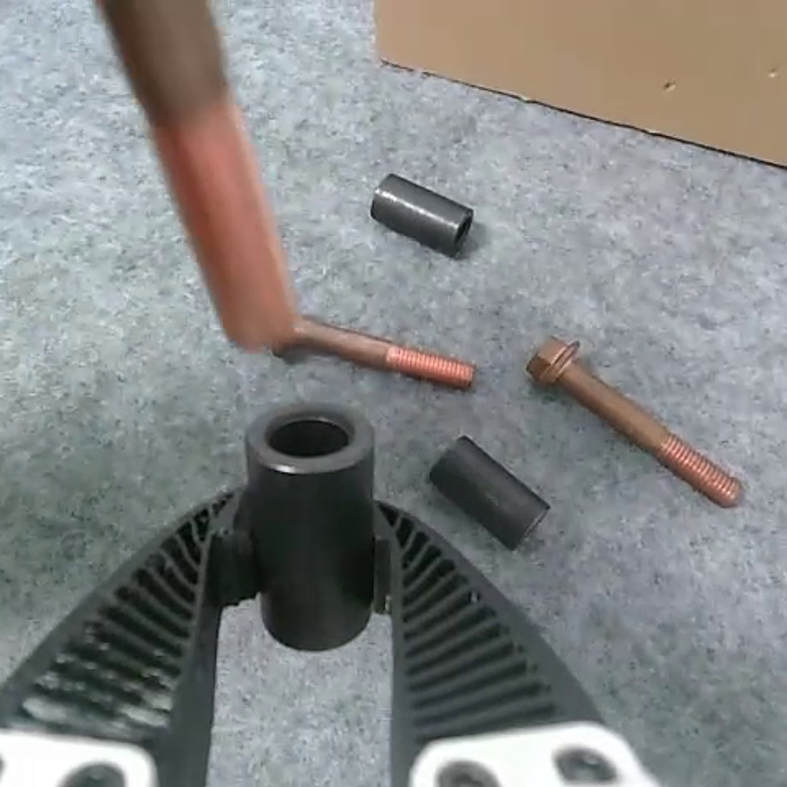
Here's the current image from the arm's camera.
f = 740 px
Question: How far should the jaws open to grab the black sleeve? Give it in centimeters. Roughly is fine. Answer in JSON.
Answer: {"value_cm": 2}

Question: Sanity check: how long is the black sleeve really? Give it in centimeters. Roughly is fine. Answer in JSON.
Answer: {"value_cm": 4}

